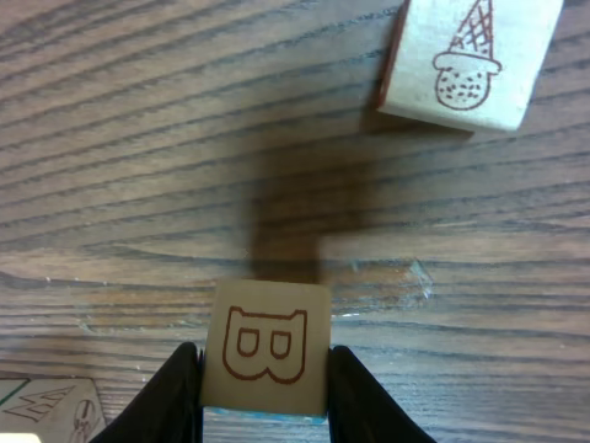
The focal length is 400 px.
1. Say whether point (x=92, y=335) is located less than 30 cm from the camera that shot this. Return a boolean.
True
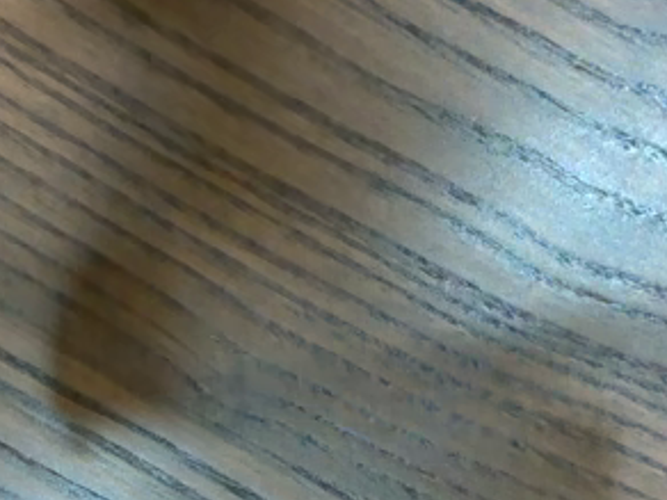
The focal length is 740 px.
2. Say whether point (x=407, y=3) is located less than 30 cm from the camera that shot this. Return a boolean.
True
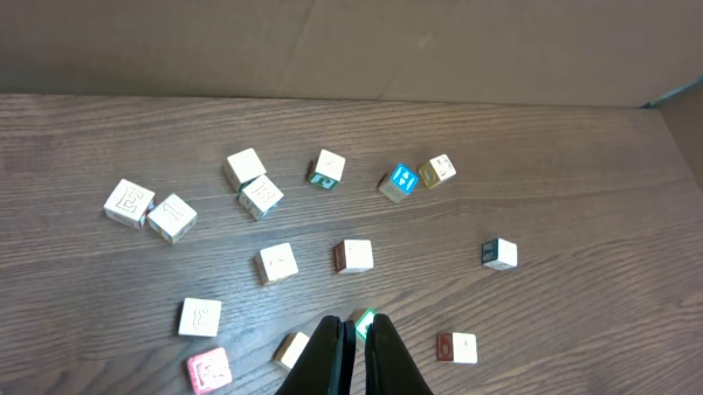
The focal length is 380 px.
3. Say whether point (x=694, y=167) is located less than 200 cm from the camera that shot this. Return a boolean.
True
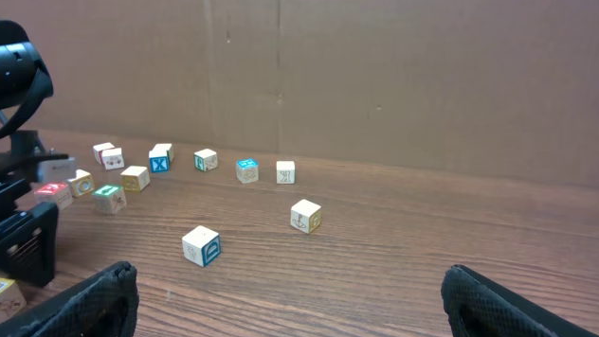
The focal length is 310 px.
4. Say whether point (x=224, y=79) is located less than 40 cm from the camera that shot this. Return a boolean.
False
